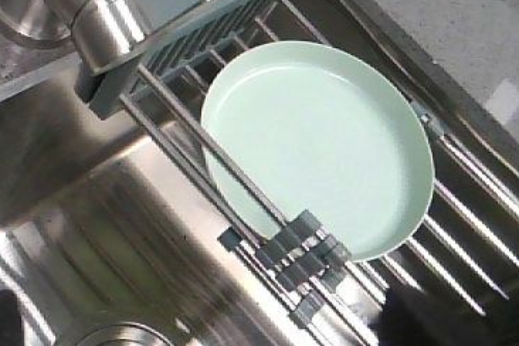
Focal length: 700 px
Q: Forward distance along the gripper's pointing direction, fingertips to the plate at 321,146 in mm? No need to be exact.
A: 415mm
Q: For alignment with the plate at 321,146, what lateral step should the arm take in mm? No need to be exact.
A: Right 97mm
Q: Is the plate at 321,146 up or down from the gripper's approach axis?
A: Down
